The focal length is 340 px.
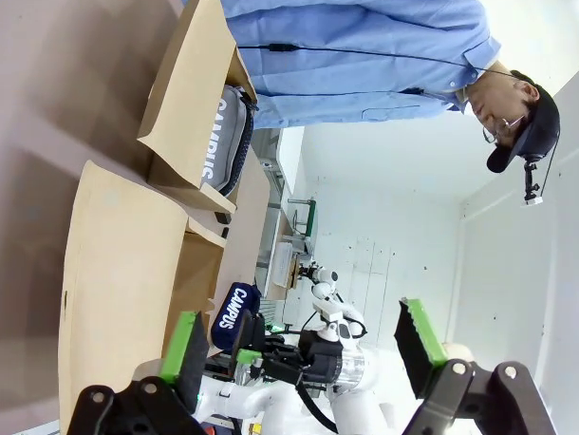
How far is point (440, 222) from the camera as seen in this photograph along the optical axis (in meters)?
3.647

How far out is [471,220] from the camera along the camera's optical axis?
11.603 feet

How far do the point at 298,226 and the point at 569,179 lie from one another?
2196 mm

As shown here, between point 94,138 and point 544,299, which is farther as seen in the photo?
point 544,299

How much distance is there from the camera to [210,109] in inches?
17.68

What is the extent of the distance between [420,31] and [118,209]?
1.899ft

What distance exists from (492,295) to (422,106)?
9.402ft

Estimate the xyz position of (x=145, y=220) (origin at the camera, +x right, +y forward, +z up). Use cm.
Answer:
(-14.9, 33.6, -0.3)

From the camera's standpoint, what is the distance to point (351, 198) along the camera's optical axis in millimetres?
3725

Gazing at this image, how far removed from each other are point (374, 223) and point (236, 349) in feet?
10.870

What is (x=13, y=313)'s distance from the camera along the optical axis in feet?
0.804

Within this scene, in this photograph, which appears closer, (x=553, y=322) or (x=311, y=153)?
(x=553, y=322)

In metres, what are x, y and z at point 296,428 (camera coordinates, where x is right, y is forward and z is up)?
(0.022, 0.846, -0.595)

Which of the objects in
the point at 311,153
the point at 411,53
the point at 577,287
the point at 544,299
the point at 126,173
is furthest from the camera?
the point at 311,153

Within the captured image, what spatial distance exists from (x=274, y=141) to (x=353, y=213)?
7.871 feet

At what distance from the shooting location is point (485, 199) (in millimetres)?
3285

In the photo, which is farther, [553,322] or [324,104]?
[553,322]

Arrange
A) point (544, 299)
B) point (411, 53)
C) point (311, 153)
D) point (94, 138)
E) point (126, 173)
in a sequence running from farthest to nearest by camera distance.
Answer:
1. point (311, 153)
2. point (544, 299)
3. point (411, 53)
4. point (126, 173)
5. point (94, 138)

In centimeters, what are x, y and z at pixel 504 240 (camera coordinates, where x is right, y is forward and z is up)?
(204.0, 282.3, -20.8)

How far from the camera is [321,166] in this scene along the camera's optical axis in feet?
11.513

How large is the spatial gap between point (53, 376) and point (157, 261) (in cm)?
19.1

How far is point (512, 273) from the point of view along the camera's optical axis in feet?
8.581

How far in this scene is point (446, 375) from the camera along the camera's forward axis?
3.34 inches
